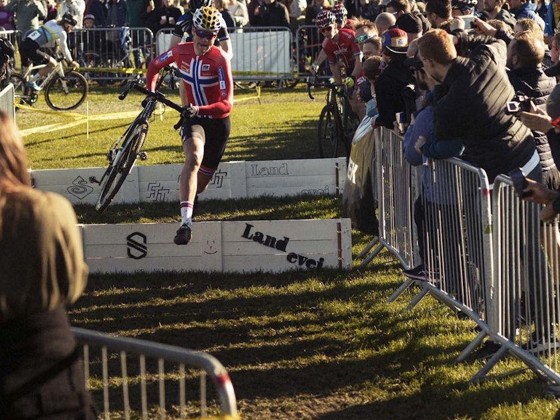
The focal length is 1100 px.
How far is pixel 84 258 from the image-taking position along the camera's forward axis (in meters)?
9.76

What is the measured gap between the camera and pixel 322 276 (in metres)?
9.56

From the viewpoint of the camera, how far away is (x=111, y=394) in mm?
6737

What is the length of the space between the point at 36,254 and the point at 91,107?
1770 centimetres

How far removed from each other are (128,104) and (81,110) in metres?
1.40

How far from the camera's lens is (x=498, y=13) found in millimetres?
14944

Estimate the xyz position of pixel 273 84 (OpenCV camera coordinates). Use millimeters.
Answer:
(-151, -2797, 24571)

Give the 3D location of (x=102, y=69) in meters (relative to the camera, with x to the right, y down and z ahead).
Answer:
(-3.96, -3.12, 24.40)

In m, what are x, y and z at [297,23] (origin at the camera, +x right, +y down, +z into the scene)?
(0.40, -4.29, 25.40)

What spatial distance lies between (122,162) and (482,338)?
512 cm

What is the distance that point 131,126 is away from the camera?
11.0 metres

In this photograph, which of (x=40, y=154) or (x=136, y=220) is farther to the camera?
(x=40, y=154)

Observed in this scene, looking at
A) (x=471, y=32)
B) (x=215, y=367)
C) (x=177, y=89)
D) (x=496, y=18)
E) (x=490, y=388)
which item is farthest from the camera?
(x=177, y=89)

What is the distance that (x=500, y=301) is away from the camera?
273 inches

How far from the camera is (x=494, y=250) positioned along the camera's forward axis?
22.7 ft

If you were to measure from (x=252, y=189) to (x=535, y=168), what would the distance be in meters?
5.71

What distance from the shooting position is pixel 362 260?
32.9ft

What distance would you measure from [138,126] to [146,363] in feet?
13.7

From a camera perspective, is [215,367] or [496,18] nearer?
[215,367]

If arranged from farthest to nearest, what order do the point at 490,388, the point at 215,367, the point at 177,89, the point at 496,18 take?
the point at 177,89
the point at 496,18
the point at 490,388
the point at 215,367

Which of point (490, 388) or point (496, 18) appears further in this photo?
point (496, 18)

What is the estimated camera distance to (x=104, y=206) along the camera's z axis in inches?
453

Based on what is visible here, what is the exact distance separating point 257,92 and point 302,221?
45.2 ft
